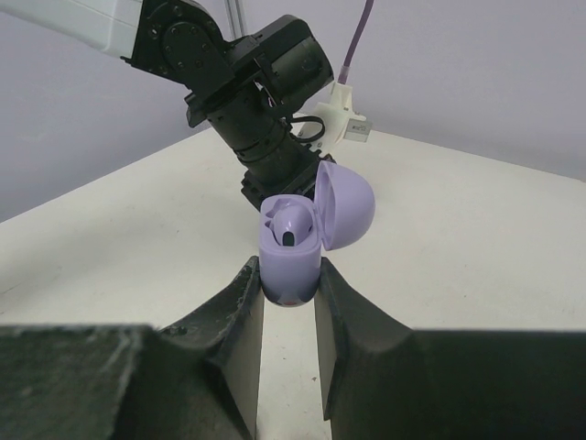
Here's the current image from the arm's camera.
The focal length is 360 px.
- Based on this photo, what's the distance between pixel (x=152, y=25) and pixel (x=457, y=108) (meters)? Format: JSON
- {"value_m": 0.514}
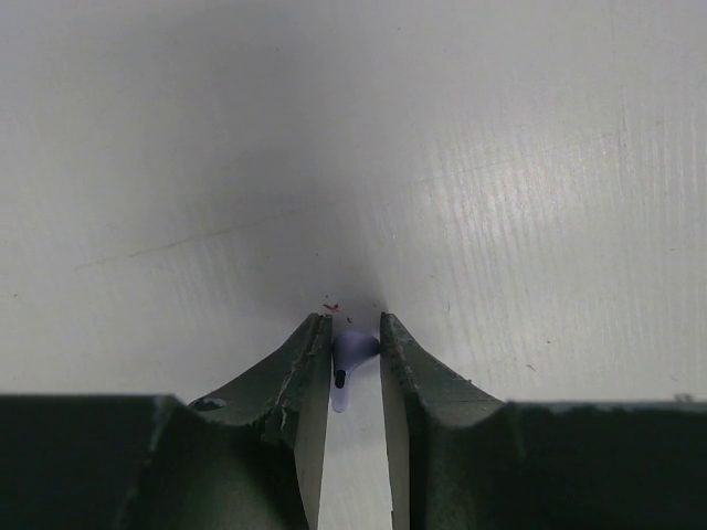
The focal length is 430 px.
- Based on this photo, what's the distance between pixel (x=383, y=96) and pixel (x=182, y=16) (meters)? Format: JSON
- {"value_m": 0.064}
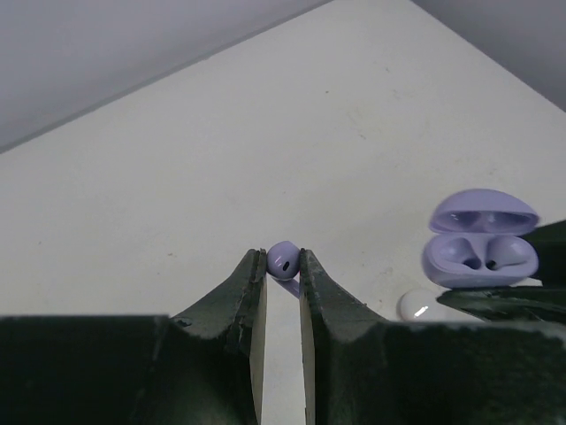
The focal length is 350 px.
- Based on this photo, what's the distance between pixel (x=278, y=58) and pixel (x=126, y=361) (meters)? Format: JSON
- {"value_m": 0.631}
